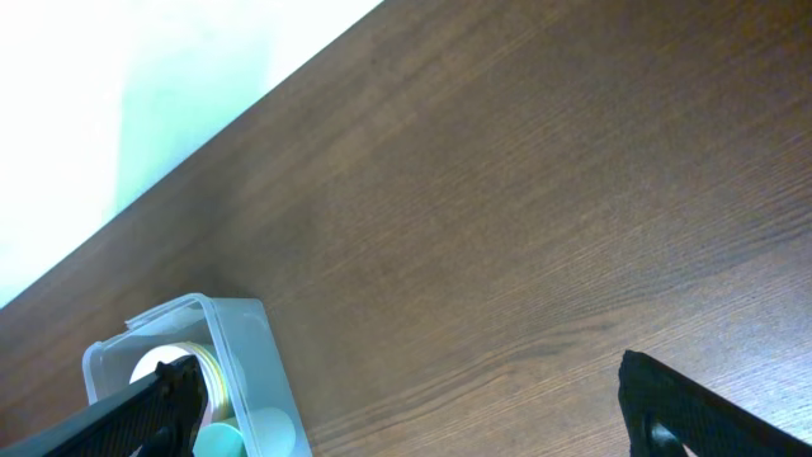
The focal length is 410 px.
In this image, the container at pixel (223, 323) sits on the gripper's left.
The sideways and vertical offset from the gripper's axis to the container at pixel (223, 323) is 18 centimeters to the left and 18 centimeters down.
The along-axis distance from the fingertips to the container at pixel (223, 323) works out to 25 centimeters.
